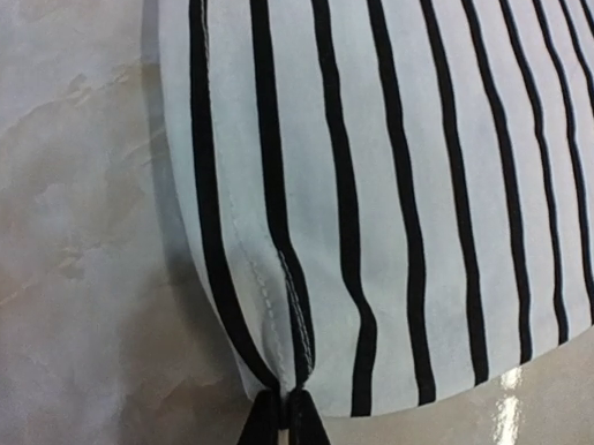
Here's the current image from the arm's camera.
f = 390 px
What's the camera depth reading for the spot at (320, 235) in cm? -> 10.2 cm
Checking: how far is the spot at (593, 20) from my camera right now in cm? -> 12.7 cm
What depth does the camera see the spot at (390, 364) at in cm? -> 10.3 cm
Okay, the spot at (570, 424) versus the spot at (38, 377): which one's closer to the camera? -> The spot at (38, 377)
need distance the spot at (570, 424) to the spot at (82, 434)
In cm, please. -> 17.1 cm
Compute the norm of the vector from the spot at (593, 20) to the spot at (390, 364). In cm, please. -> 17.2 cm
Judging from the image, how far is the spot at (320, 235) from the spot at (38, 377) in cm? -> 9.1 cm
